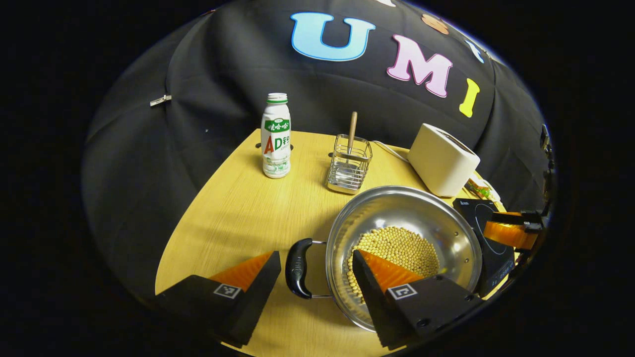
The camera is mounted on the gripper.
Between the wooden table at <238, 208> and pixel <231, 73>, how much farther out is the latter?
Around 14.4 cm deeper.
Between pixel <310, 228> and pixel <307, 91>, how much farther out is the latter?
Around 27.7 cm deeper.
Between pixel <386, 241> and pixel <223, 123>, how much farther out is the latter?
Around 30.0 cm deeper.
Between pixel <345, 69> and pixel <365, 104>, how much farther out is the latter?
Around 11.5 cm deeper.
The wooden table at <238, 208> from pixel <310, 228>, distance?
~13.5 cm
